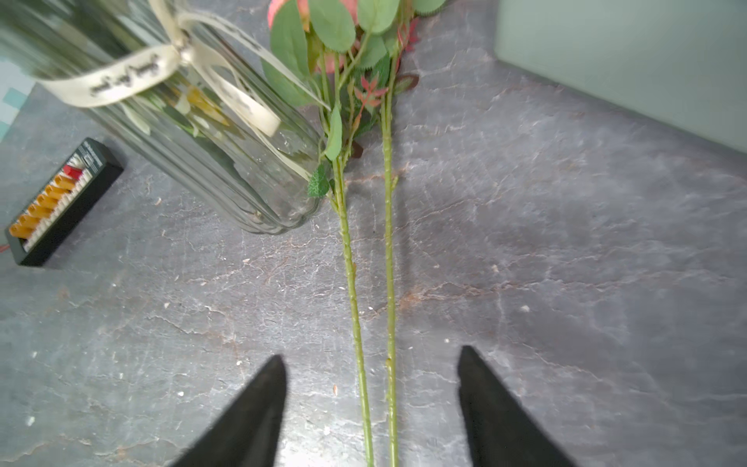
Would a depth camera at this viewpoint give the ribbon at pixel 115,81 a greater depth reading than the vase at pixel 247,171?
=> No
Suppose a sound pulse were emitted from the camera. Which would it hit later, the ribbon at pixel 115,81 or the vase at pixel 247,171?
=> The vase
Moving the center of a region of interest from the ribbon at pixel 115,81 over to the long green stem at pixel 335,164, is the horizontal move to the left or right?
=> Right
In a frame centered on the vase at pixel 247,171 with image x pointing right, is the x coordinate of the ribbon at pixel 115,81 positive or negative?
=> Negative
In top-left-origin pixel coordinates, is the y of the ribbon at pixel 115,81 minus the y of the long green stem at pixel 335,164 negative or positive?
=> Negative
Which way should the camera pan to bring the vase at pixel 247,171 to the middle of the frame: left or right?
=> Left
